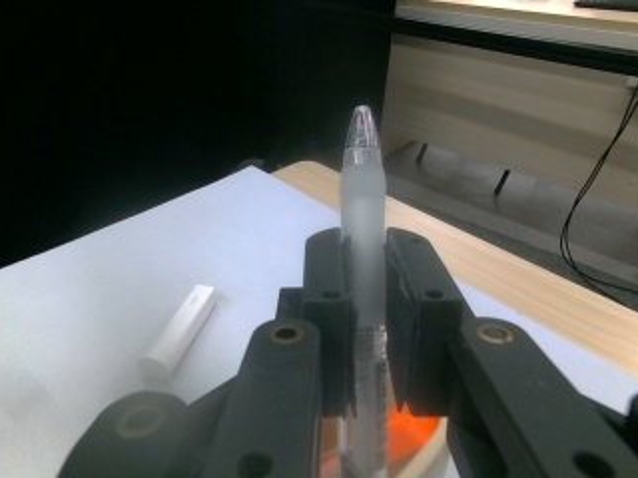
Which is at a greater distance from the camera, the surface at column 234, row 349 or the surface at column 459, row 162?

the surface at column 459, row 162

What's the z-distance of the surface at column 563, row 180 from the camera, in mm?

about 1358 millimetres

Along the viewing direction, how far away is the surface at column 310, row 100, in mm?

about 1085 millimetres

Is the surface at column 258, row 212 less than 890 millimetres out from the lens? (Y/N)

Y

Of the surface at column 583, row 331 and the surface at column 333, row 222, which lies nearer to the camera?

the surface at column 583, row 331

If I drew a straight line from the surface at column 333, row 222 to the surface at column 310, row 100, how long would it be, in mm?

about 673 millimetres

